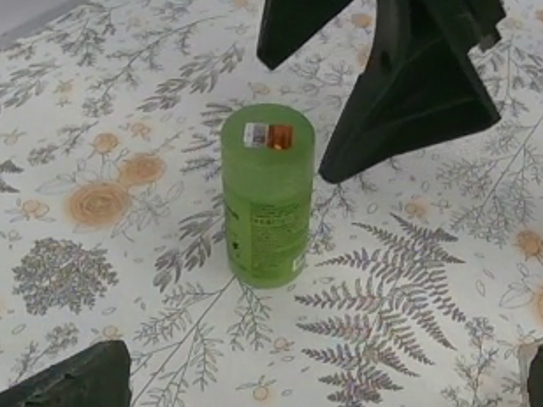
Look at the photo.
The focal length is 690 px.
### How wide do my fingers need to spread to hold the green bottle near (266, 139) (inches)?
1.9 inches or so.

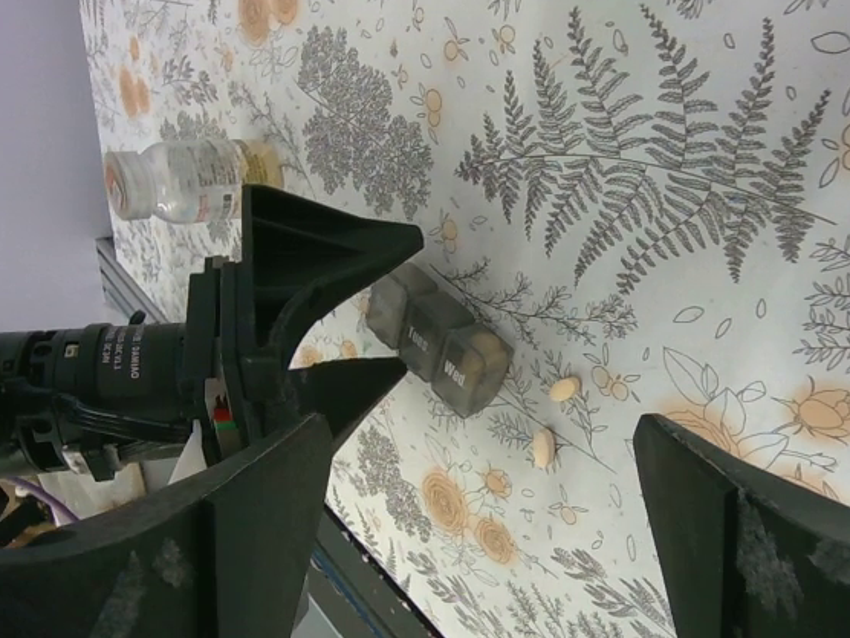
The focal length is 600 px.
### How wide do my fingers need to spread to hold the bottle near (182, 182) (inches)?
1.9 inches or so.

